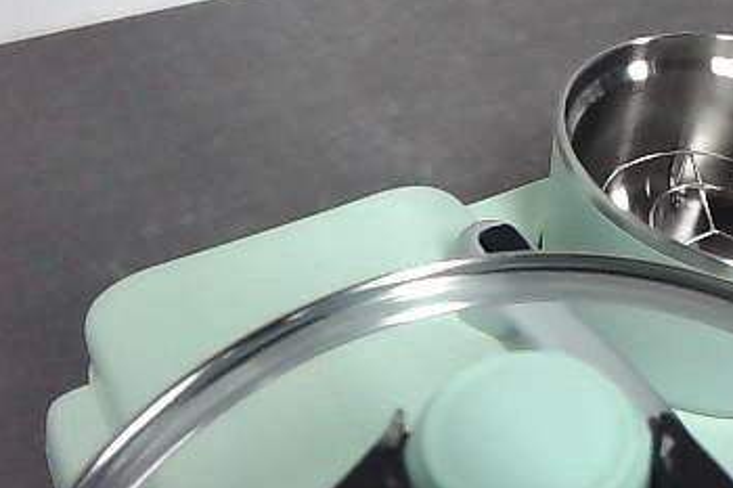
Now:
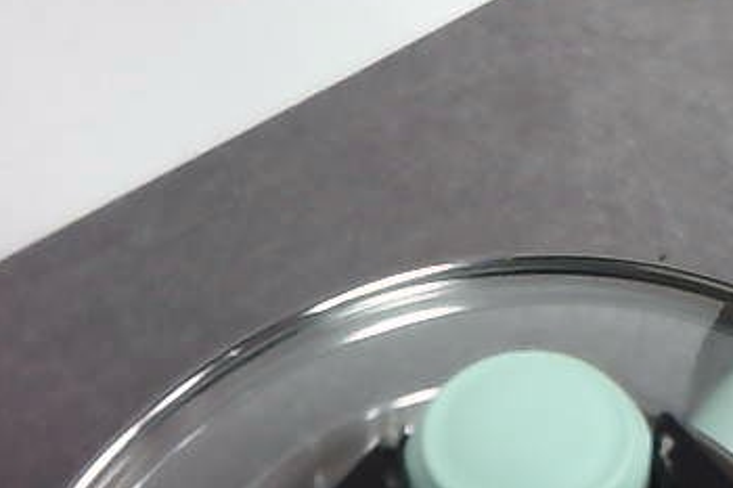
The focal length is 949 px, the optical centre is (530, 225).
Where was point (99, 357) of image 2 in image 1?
[461, 32]
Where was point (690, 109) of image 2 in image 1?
out of view
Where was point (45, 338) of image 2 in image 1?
[427, 12]
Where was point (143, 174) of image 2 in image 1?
out of view
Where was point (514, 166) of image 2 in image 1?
out of view
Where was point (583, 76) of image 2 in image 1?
out of view
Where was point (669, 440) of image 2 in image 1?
on the gripper
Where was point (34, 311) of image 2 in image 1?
out of view
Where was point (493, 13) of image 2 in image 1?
out of view
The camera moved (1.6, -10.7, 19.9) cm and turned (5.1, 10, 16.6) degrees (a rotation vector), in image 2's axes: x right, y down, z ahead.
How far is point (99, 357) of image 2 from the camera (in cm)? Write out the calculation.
Same point in image 1: (461, 32)
Lens distortion: small
Without the rotation = (461, 32) rotated by (-5.1, -10, -16.6) degrees = (253, 165)
Shift in y = 165 − 357 = -192 px
Pixels from centre = 165 − 225 = -60 px
Depth = (focal length × move down − pixels from centre × move ahead) ÷ shift = (949 × (-10.7) − (-60) × 19.9) ÷ (-192) = (-10154.3 − (-1194)) ÷ (-192) = -8960.3 ÷ (-192) = 46.7 cm
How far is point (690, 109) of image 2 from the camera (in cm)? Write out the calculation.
Same point in image 1: out of view, so can't triangulate
Depth by eye ≈ 65.6 cm
